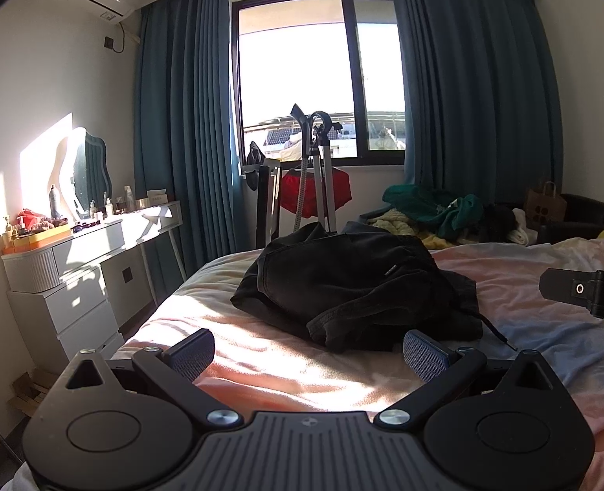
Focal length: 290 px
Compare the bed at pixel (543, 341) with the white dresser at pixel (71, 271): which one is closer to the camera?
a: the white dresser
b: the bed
b
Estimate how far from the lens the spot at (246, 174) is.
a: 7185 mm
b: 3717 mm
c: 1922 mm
c
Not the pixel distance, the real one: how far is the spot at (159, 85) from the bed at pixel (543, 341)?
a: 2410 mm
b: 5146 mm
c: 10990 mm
a
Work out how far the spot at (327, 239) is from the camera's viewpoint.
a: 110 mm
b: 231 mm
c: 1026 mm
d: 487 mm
d
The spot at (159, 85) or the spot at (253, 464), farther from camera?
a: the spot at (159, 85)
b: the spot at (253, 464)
a
